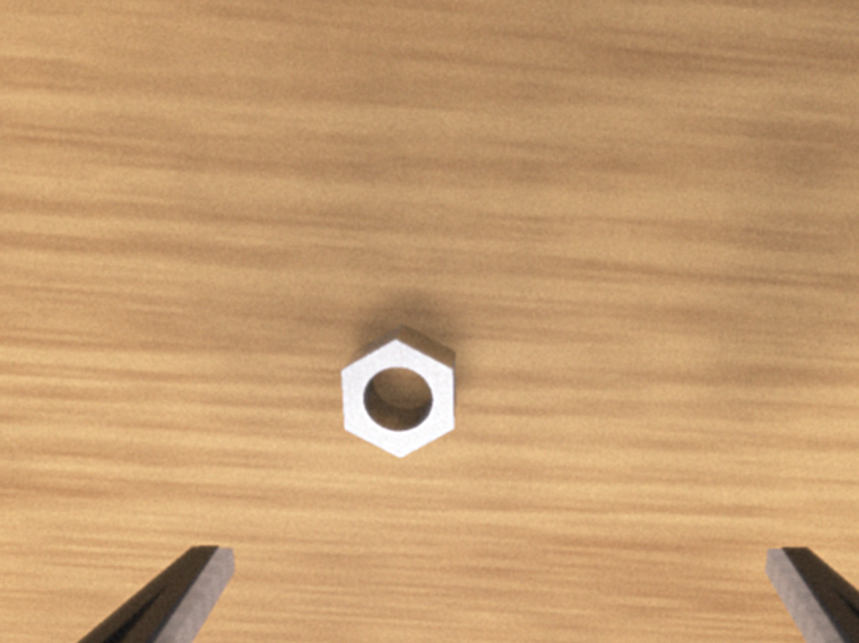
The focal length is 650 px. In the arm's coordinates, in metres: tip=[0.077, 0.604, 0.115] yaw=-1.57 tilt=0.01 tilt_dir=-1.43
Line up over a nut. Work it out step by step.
Nut: at (391, 418)
Going straight down, the gripper lands at: (499, 457)
Gap right in the image: about -0.020 m
Gap up in the image: about 0.011 m
Image right, in the arm's axes = (cos(yaw), sin(yaw)) = (cos(-1.57), sin(-1.57)) = (0.001, -1.000)
Image up, in the arm's axes = (-sin(yaw), cos(yaw)) = (1.000, 0.001)
Move = gap right * image right + gap up * image up = -0.020 * (0.001, -1.000) + 0.011 * (1.000, 0.001) = (0.011, 0.020) m
New position = tip + move = (0.077, 0.604) + (0.011, 0.020) = (0.088, 0.624) m
Distance to move = sqrt(0.011^2 + 0.020^2) = 0.023 m
Lined up before moving (within 0.02 m)? 0.023 >= 0.02, so no
